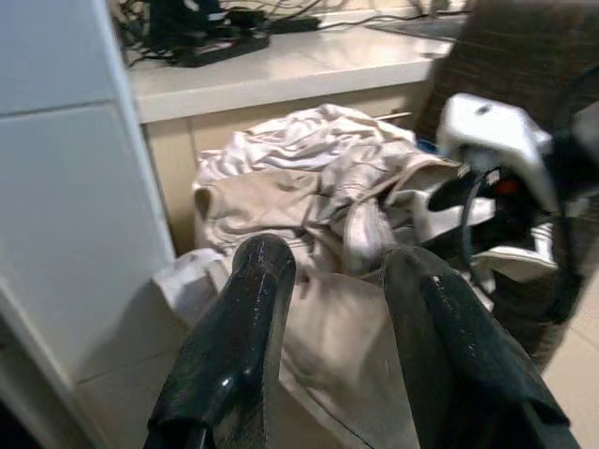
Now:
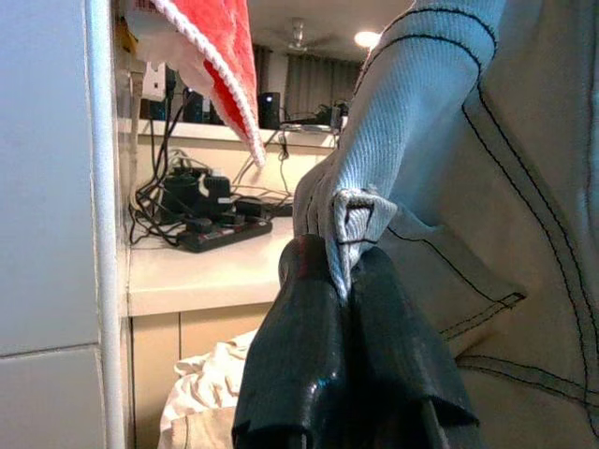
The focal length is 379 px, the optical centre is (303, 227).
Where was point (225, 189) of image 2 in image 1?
[214, 5]
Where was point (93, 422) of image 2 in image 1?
[132, 172]
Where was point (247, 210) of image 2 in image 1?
[242, 20]
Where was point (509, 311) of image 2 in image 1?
out of view
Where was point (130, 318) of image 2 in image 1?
[143, 125]
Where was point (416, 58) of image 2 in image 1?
out of view
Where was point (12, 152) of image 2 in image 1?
out of view
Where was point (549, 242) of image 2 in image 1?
out of view
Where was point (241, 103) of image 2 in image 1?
out of view
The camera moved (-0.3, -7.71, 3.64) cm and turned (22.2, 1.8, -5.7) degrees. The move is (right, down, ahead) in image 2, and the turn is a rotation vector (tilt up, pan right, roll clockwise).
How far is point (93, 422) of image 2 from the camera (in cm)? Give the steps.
In image 1: (132, 172)
Lens distortion: small
With the camera's turn undone = (132, 172) rotated by (-22.2, -1.8, 5.7) degrees = (114, 303)
Disparity in y = 303 - 422 = -119 px
Pixels from centre = 303 - 227 = 76 px
Depth = (focal length · move down - pixels from centre · move ahead) / disparity = (379 · (-7.71) - 76 · 3.64) / (-119) = (-2922.09 - 276.64) / (-119) = -3198.73 / (-119) = 26.9 cm
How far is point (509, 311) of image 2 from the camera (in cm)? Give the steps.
In image 1: out of view, so can't triangulate
Depth ≈ 11.7 cm
